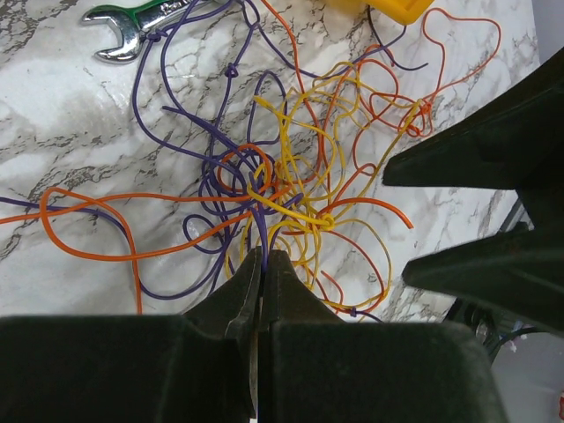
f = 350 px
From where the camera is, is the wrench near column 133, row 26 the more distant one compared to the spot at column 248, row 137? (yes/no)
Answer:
No
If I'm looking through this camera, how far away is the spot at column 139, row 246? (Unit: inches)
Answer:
About 6.9 inches
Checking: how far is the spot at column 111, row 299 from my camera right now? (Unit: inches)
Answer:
About 6.6 inches
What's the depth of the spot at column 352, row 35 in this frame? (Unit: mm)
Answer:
About 263 millimeters
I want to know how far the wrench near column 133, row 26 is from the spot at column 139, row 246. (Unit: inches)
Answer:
About 4.2 inches
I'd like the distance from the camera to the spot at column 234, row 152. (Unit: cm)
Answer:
About 20.0 centimeters
